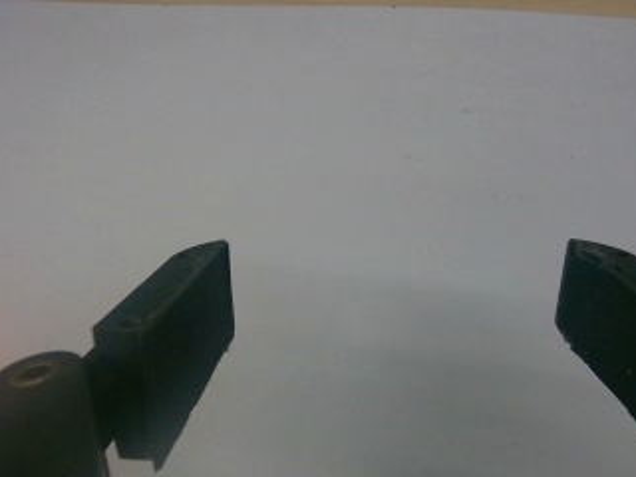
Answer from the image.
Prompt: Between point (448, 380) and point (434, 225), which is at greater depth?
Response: Point (434, 225) is further.

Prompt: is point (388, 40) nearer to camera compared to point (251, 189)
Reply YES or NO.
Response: NO

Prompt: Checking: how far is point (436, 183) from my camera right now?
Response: The camera is 218 millimeters from point (436, 183).

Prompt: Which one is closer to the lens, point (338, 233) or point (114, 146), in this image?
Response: It looks like point (338, 233) is nearer.

